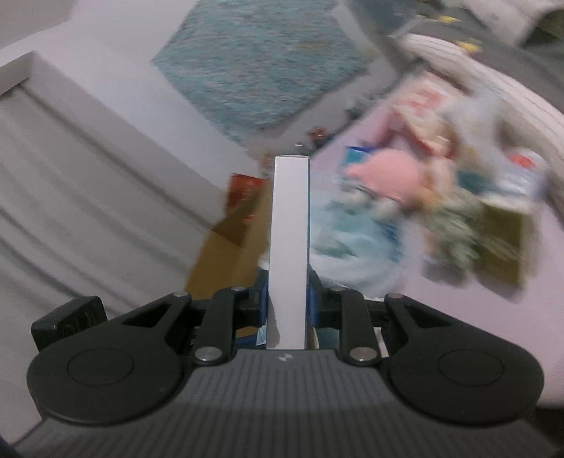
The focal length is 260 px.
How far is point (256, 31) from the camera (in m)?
1.473
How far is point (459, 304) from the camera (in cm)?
20.7
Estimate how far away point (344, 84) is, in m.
1.678
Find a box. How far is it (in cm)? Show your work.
Pixel: (289, 246)
Edges: (270, 252), (308, 253)
Apparent size = sqrt((308 - 270)^2 + (253 - 252)^2) = 38 px
Actual size: about 1.7 cm
Distance = focal length * actual size / apparent size = 260 * 1.7 / 38 = 11.6 cm
